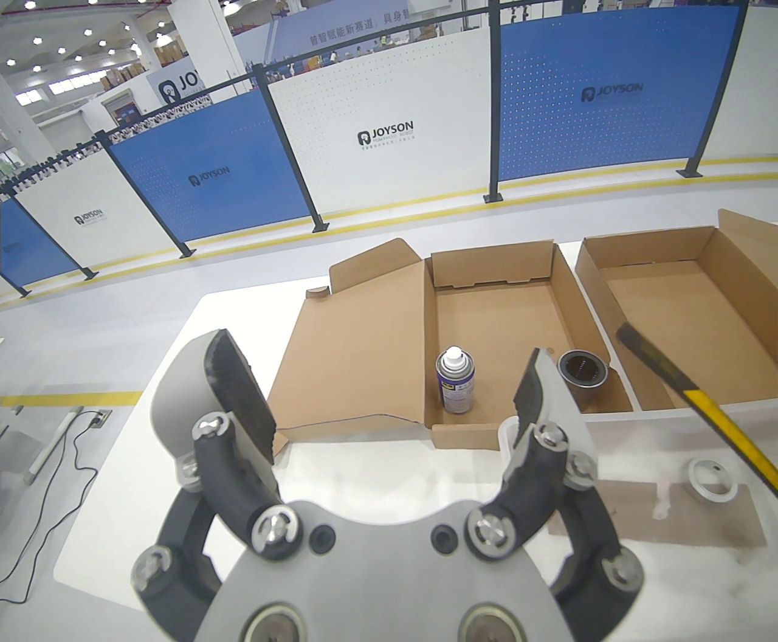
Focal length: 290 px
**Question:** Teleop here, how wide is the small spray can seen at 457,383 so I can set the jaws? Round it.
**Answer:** 4 centimetres.

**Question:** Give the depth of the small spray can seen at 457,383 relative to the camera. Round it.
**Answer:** 33 centimetres.

